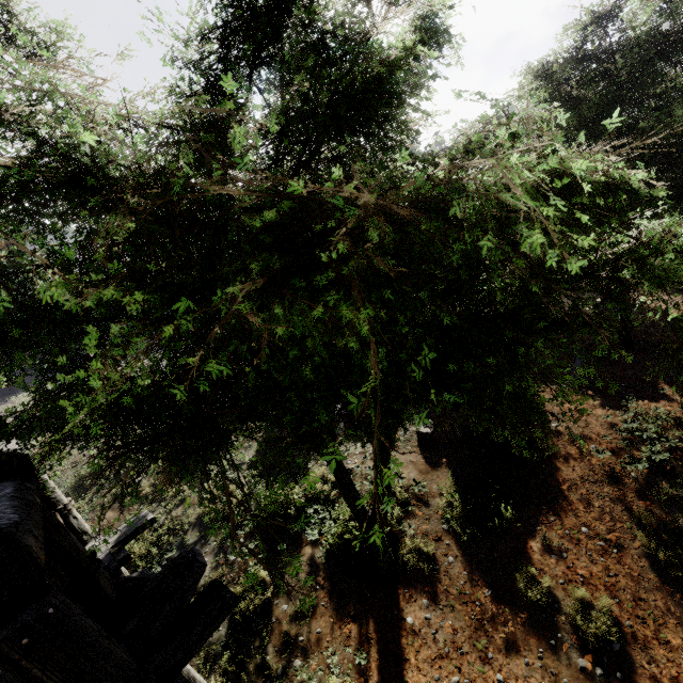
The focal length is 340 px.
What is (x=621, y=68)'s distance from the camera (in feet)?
21.6

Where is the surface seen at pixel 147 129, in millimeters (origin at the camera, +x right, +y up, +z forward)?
(-2208, 2415, 3893)

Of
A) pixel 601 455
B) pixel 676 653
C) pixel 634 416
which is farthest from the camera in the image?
pixel 634 416

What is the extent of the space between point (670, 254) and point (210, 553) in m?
9.60

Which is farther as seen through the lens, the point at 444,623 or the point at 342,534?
the point at 342,534

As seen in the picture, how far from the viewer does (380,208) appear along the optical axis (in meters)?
1.67

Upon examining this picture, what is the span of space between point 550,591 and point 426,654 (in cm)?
234

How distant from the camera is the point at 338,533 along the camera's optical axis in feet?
24.2

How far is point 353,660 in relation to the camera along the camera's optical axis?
5691mm

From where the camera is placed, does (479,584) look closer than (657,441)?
Yes

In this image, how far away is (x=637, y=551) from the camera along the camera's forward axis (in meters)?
5.99

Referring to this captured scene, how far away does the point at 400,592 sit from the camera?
6281 mm

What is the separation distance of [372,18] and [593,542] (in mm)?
8429

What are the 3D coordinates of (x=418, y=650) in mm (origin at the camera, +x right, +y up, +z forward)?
(1264, -5046, 5578)

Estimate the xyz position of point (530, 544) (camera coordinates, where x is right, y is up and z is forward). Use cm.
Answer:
(360, -386, 649)

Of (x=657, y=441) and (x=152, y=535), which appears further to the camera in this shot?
(x=152, y=535)

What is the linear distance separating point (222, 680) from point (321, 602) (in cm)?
195

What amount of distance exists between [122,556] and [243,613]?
2654mm

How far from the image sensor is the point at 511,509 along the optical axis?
7.21m

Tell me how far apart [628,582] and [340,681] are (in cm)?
498

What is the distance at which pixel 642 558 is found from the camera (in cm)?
588

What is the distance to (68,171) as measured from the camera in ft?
8.46

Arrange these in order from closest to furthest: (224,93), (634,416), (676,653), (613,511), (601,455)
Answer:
(224,93) < (676,653) < (613,511) < (601,455) < (634,416)
